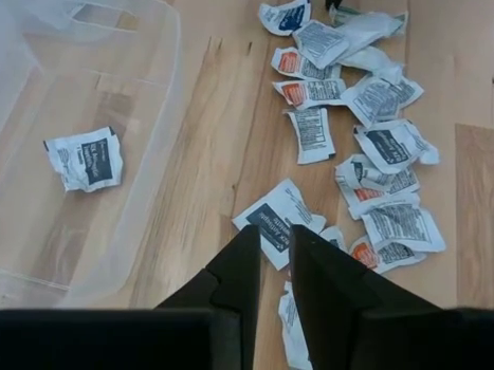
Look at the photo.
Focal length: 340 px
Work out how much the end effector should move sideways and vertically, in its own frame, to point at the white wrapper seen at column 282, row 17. 2.4 centimeters to the right, 9.2 centimeters up
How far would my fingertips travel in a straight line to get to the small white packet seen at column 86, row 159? Roughly 20.1 centimeters
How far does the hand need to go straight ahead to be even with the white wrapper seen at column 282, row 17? Roughly 25.1 centimeters
